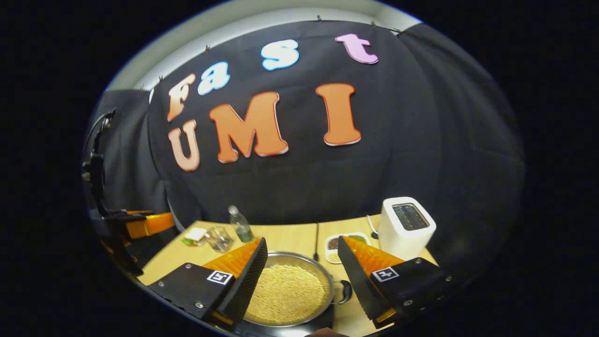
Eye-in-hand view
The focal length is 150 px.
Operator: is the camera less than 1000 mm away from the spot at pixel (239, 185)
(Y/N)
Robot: Y
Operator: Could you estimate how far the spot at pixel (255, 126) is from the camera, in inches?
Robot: roughly 22.4 in
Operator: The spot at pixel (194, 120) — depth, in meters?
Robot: roughly 0.601 m
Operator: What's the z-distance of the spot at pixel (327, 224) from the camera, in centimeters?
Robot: roughly 64.7 cm
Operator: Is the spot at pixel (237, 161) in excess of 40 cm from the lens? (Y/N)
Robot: Y
